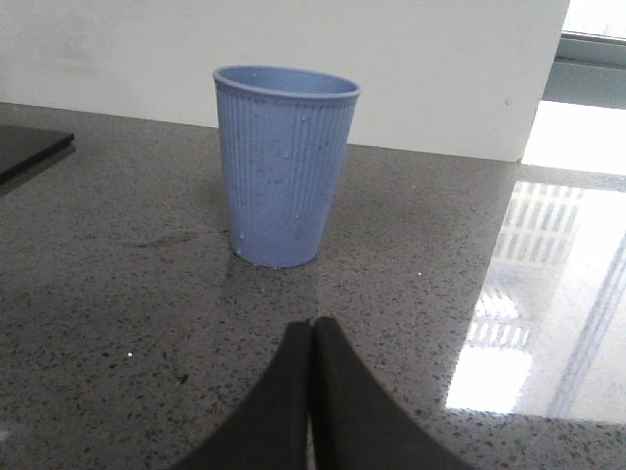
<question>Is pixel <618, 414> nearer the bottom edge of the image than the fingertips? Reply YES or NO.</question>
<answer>YES</answer>
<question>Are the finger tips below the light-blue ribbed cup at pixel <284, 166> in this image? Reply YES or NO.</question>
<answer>YES</answer>
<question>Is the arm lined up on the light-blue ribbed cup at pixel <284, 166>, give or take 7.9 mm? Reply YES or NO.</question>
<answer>NO</answer>
